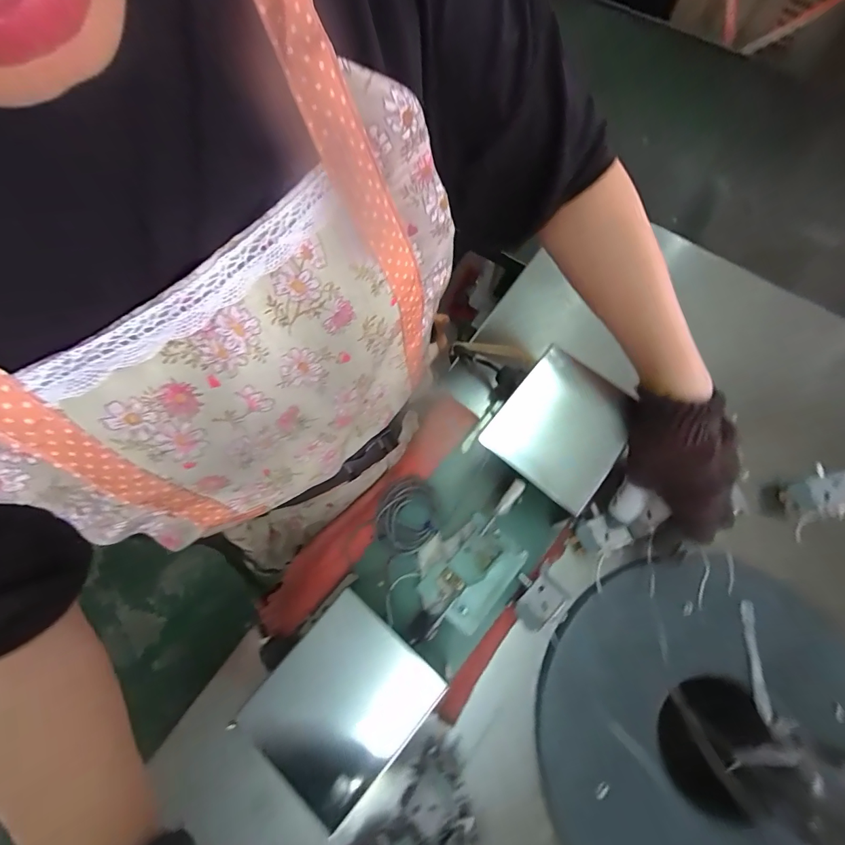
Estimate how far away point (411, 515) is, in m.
0.423
